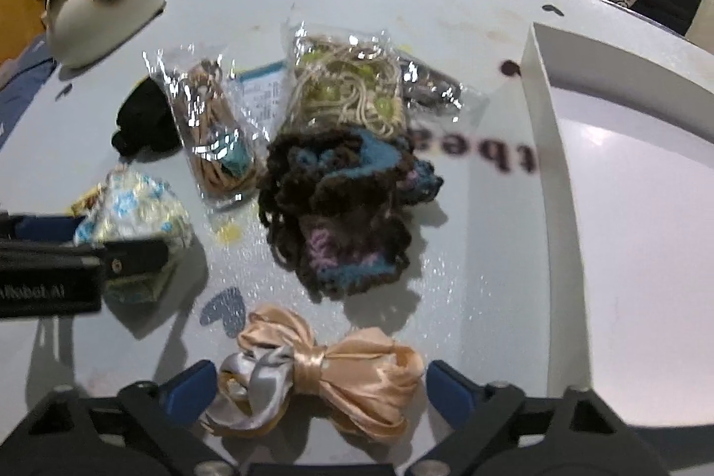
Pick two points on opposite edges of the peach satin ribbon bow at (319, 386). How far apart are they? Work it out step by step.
True span: about 7.6 cm
Edge pixels: (222, 365), (407, 405)
Span in the image = sqrt((407 - 222)^2 + (405 - 365)^2) = 189 px
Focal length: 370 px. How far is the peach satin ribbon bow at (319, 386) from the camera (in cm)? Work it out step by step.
Depth = focal length * true span / span in the image = 370 * 7.6 / 189 = 14.9 cm
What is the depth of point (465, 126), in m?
0.23
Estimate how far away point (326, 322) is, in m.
0.19
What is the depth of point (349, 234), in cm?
17.9
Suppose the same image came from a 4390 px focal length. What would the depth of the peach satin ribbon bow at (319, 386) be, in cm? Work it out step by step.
Depth = focal length * true span / span in the image = 4390 * 7.6 / 189 = 176.5 cm
